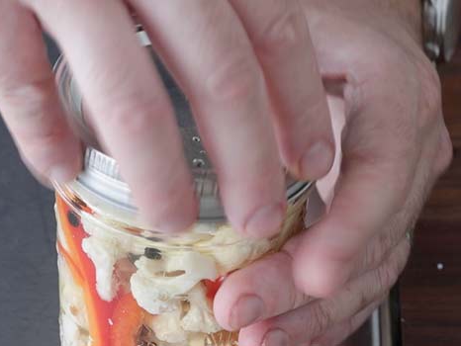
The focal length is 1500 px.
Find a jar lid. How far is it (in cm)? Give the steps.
Location: (108, 167)
Edges: (66, 116), (296, 199)
Size in the image = √((296 − 66)² + (199 − 116)²) = 245 px
Actual size ≈ 8.2 cm
Depth = focal length × actual size / size in the image = 1500 × 8.2 / 245 = 50.2 cm
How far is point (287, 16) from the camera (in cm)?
46.3
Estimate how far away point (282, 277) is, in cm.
52.9
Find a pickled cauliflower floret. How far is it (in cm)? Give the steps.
Location: (168, 279)
Edges: (134, 295), (213, 260)
Size in the image = √((213 − 134)² + (295 − 260)²) = 86 px
Actual size ≈ 3.0 cm
Depth = focal length × actual size / size in the image = 1500 × 3.0 / 86 = 52.3 cm
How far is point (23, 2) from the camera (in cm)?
45.3
